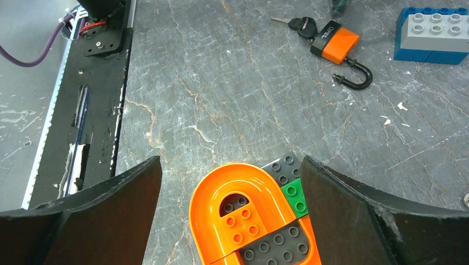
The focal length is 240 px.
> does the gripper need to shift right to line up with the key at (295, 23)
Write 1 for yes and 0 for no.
1
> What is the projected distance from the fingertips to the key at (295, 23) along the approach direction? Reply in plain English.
246 mm or so.
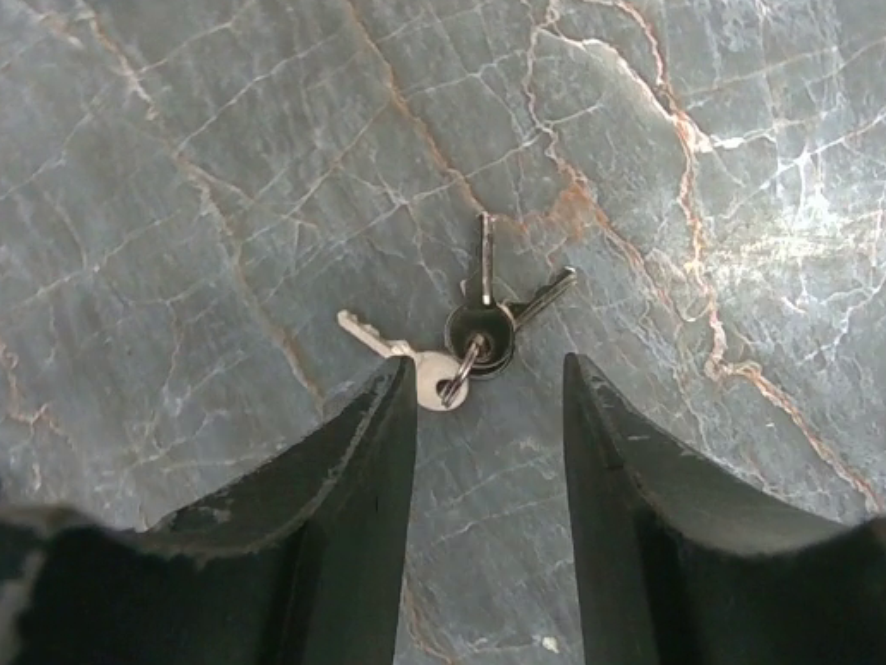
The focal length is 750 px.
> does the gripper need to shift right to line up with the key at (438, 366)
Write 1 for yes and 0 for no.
0
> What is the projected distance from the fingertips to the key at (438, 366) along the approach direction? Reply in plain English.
8 mm or so.
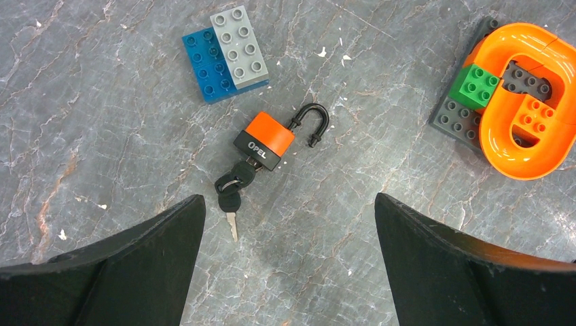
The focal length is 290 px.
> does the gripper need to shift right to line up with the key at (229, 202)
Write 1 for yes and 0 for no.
0
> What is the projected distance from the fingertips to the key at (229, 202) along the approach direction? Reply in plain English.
74 mm or so.
